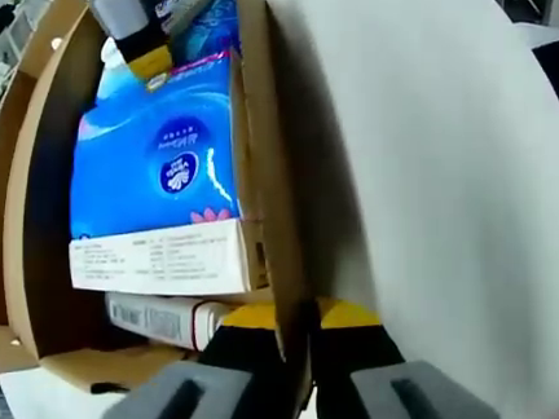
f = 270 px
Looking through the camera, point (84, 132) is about 15.4 centimeters away.
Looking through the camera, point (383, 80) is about 15.9 centimeters away.
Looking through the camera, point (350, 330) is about 8.4 centimeters away.
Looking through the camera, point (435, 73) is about 14.9 centimeters away.
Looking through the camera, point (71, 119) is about 15.6 centimeters away.
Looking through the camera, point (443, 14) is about 15.3 centimeters away.
